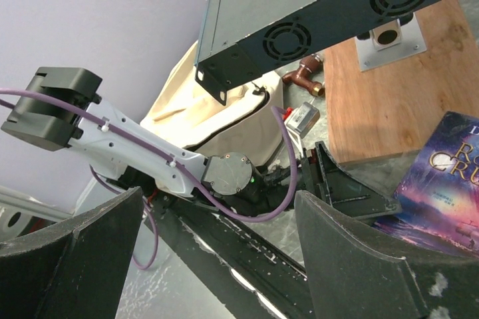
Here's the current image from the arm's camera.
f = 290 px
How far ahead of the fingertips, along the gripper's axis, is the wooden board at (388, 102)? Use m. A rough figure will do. 0.28 metres.
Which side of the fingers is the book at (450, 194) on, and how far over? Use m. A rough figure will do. Right 0.27 metres.
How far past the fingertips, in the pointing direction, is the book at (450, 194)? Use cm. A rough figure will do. 11 centimetres.
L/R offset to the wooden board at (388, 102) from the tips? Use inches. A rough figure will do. Right 10 inches.
